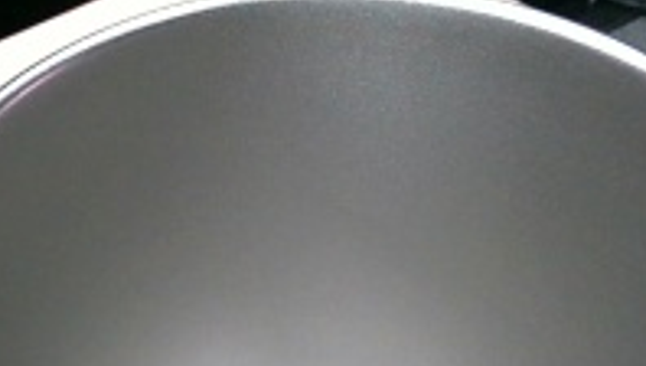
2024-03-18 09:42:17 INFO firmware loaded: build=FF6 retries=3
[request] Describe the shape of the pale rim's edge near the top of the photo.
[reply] The pale rim is curved, like an arc of a circle.
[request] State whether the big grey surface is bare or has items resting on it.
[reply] The grey surface is bare, with no items visible on it.
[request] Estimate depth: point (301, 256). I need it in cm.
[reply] 10.5 cm.
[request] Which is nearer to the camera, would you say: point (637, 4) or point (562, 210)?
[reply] Point (562, 210).
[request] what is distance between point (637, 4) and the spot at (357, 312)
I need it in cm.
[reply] 155.4 cm.
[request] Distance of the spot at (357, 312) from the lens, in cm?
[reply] 10.9 cm.
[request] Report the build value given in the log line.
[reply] The build value is FF6.
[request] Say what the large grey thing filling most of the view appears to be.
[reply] It appears to be a smooth grey surface bordered by a pale rim, but exactly what object it belongs to isn't clear.
